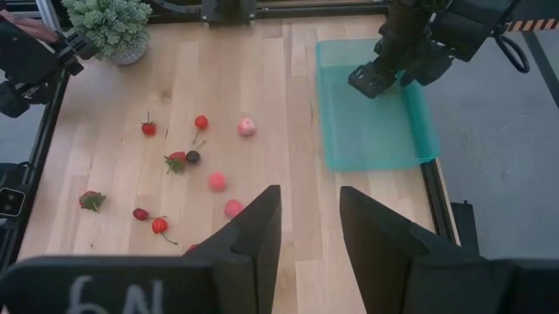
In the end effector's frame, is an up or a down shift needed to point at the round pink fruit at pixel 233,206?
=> down
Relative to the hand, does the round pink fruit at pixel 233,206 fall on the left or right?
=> left
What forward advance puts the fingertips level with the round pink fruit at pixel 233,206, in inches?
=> 13.3 inches
